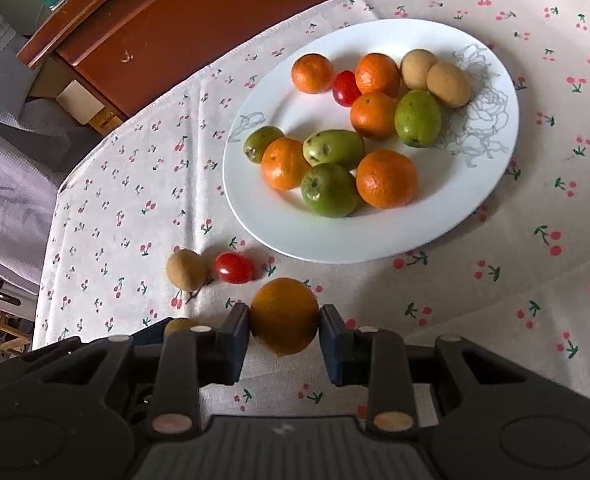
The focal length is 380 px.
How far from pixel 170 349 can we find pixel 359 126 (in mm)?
176

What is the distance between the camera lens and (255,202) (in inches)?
9.40

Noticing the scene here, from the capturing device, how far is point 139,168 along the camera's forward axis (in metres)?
0.35

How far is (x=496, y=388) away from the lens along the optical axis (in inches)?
2.51

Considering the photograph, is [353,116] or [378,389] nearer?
[378,389]

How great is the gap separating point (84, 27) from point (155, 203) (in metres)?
0.21

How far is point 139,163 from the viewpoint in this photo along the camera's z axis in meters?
0.36

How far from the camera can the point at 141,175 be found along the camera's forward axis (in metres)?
0.35

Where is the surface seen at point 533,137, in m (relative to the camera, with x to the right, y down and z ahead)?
(0.138, -0.057, 0.180)

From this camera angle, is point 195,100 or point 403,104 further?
point 195,100

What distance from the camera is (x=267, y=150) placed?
228 mm

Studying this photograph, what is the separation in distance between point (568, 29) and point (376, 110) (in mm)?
172

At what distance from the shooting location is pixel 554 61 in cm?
19.0

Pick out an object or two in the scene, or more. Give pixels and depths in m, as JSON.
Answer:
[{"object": "white plate", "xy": [496, 167], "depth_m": 0.171}]

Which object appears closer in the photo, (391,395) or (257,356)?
(391,395)

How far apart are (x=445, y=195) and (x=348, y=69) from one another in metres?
0.14

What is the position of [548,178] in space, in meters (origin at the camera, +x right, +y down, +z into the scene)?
(0.136, -0.031, 0.167)

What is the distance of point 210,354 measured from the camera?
96 mm
